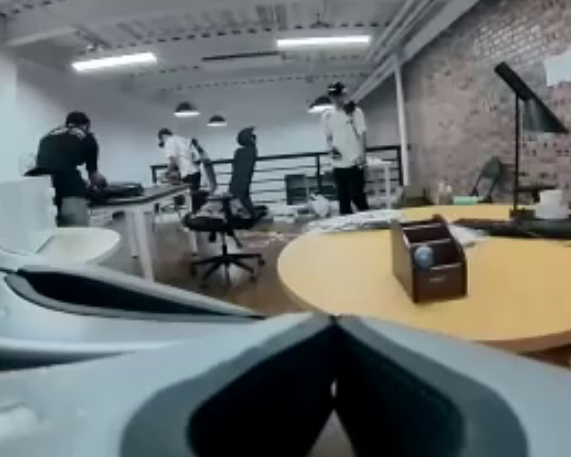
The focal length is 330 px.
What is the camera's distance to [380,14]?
13.634ft

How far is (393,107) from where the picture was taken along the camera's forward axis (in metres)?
5.202

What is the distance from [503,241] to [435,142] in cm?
393.7

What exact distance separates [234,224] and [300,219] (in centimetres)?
224.8

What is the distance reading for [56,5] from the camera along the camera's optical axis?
10.224 feet

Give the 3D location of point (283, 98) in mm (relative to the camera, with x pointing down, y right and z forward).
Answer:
(-2000, -68, 4908)

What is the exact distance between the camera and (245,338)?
9.8 cm

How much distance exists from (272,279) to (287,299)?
1.351 ft

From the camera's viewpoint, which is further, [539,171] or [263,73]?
[263,73]

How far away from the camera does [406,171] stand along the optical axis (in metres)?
5.354

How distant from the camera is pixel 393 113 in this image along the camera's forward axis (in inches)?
205.93

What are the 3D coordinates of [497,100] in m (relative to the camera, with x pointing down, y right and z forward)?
(-1.156, 2.013, 2.609)

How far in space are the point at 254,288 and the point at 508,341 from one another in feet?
8.050

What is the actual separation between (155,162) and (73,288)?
220.63 inches

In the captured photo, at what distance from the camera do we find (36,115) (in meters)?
4.209

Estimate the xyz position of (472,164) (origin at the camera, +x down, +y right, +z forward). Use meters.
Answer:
(-0.651, 2.084, 3.304)

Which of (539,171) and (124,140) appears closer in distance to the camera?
(539,171)

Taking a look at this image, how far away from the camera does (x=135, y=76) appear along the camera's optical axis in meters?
4.893

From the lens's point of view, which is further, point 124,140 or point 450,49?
point 124,140

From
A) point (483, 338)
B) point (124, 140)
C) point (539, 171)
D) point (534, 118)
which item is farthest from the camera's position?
point (124, 140)

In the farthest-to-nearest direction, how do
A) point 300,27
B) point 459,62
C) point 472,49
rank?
point 300,27 → point 459,62 → point 472,49

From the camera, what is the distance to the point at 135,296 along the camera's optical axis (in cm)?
13.0

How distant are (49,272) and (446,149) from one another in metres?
4.509
